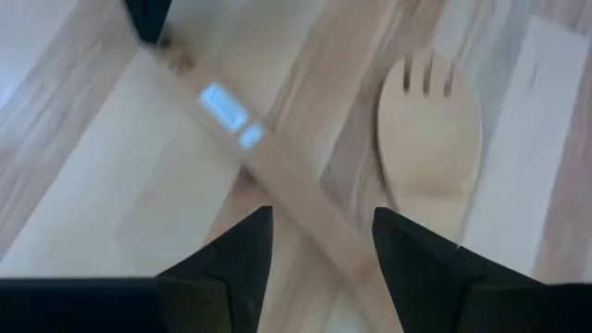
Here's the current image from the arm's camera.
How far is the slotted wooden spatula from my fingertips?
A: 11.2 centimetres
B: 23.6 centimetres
A
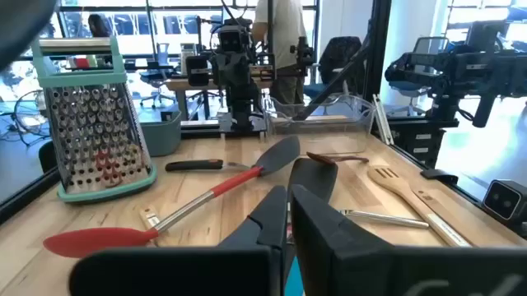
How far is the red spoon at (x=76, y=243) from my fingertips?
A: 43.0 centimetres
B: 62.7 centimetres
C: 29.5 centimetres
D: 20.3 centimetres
C
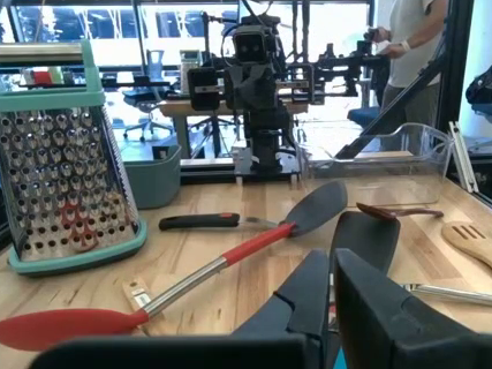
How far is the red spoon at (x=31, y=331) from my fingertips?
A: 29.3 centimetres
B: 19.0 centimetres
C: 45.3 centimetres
A
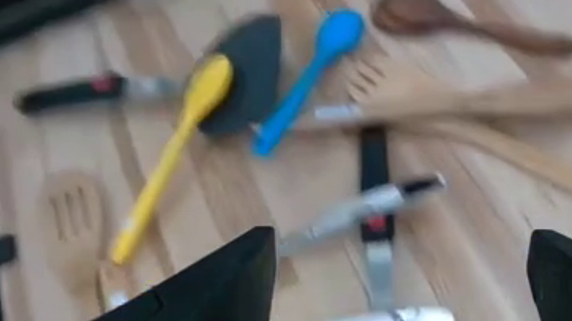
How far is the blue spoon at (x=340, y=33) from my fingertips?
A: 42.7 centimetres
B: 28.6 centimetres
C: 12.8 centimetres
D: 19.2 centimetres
A
